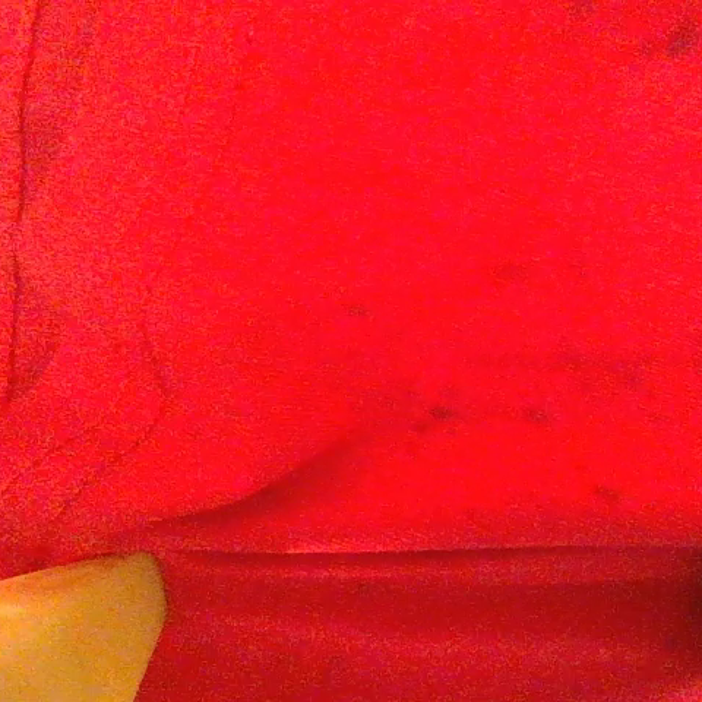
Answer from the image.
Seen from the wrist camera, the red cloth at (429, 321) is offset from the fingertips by 0.2 centimetres to the left.
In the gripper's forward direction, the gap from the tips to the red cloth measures 1.0 centimetres.
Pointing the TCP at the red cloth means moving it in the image up.
